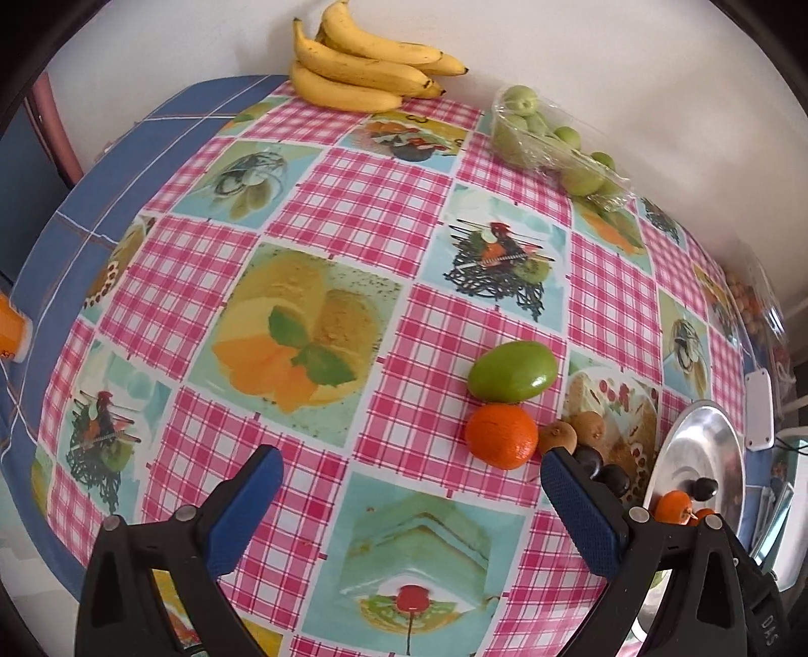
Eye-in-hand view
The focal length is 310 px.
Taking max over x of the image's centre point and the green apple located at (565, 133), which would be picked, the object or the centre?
the object
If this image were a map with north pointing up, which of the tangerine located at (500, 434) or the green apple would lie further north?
the green apple
